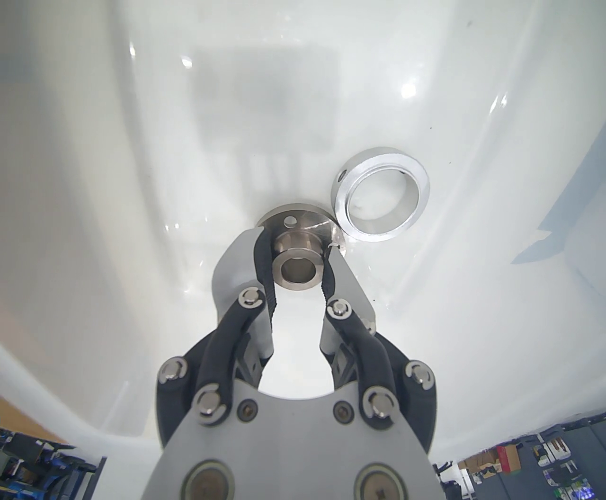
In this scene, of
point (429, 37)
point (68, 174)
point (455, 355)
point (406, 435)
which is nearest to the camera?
point (406, 435)

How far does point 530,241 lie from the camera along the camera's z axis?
146mm

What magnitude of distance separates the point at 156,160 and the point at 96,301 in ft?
0.339

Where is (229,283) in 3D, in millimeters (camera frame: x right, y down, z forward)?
(-28, 13, 97)

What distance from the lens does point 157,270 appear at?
15.6cm

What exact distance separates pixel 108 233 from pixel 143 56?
3.94 inches

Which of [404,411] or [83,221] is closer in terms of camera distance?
[404,411]

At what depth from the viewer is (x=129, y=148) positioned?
11.0cm

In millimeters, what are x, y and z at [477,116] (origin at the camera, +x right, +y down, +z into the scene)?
(90, -67, 105)

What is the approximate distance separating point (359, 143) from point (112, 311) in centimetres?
19.7

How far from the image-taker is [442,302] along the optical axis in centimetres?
18.0

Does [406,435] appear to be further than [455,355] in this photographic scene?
No

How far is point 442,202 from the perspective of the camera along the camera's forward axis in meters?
0.131

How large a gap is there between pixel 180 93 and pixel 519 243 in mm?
221

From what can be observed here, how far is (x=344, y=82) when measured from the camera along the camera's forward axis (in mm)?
97

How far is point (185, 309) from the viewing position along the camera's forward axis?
181mm

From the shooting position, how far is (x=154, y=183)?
122mm

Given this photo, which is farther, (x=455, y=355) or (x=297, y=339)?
(x=455, y=355)

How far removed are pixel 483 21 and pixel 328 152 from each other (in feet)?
0.278

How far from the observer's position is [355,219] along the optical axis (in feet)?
0.428

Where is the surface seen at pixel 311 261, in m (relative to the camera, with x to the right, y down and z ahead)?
(0.009, 0.005, 0.129)

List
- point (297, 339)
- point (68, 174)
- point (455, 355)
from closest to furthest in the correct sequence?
point (68, 174) → point (297, 339) → point (455, 355)
